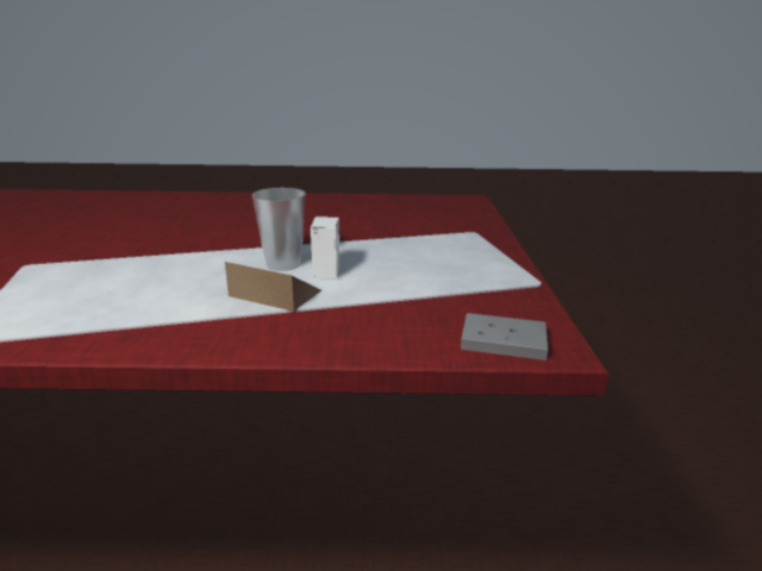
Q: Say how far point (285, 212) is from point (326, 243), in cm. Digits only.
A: 6
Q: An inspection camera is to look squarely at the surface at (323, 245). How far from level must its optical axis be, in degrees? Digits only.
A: 0
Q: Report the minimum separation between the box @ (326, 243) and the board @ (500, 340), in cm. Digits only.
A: 18
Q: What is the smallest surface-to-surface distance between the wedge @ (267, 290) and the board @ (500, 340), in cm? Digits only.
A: 17
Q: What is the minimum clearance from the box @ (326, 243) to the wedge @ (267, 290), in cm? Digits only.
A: 2
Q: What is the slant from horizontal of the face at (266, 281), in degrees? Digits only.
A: 90
